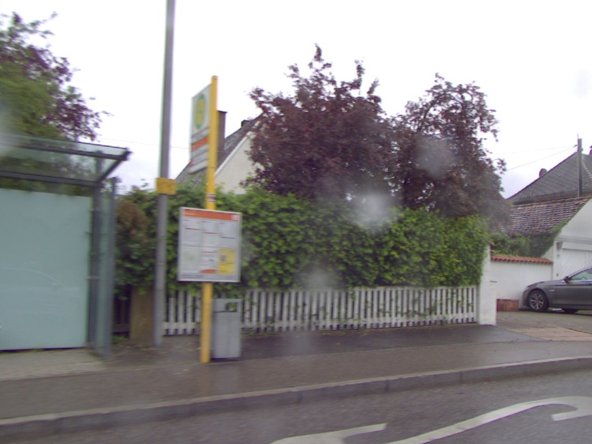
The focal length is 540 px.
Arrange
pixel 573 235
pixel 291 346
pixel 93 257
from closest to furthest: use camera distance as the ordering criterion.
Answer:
1. pixel 93 257
2. pixel 291 346
3. pixel 573 235

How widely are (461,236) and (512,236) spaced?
10.7 m

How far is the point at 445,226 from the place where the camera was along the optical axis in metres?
10.2

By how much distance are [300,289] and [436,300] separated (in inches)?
114

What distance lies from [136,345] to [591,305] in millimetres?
12786

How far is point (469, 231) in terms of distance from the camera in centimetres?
1035

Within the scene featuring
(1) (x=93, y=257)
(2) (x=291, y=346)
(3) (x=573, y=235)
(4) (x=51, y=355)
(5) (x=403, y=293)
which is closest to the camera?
(4) (x=51, y=355)

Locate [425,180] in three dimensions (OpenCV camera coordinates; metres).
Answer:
(2.42, -0.74, 10.14)

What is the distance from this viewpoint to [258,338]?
337 inches

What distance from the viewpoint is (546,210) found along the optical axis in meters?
19.9

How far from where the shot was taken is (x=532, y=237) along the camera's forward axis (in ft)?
62.2

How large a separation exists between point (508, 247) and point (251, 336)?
13.3 m

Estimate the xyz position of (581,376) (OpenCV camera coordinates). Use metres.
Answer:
(3.75, 1.94, 6.88)

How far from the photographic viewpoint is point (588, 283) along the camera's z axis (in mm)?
15009

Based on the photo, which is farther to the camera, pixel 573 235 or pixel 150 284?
pixel 573 235

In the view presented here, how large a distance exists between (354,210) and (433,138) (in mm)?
2348

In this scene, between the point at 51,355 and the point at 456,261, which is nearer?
the point at 51,355

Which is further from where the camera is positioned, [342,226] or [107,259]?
[342,226]

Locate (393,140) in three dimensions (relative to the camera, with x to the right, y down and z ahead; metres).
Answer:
(1.96, -1.56, 10.89)

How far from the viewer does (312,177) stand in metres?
9.59

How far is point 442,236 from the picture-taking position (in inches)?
399

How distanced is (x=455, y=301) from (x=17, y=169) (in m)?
7.73

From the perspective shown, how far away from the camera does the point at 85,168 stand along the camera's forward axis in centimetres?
745
